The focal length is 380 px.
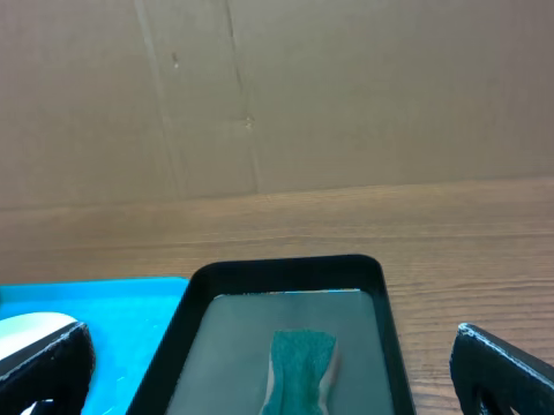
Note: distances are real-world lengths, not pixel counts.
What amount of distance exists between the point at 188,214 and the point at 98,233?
0.15 m

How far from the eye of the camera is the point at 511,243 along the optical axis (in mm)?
429

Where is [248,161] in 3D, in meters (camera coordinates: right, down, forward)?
(-0.048, -0.078, 0.640)

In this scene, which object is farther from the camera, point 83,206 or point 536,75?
point 83,206

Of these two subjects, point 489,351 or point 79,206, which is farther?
point 79,206

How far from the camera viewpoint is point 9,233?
65.3 cm

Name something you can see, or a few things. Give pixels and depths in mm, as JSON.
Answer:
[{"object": "cardboard wall", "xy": [249, 93], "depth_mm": 590}, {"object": "glossy black tray", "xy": [285, 277], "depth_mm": 393}, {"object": "green sponge", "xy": [300, 363], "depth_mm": 279}]

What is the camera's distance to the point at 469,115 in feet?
1.83

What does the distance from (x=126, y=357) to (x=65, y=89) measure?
0.50 meters

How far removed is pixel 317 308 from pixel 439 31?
416 millimetres

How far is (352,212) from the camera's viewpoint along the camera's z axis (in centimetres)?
55.2

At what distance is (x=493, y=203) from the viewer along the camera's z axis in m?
0.52

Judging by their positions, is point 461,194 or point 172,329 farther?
point 461,194

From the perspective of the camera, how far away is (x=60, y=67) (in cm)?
61.4

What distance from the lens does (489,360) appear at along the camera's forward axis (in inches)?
3.13

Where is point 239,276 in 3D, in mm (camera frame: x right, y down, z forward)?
(-40, 73, 397)

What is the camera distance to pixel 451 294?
36.7cm

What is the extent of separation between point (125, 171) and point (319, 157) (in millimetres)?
354
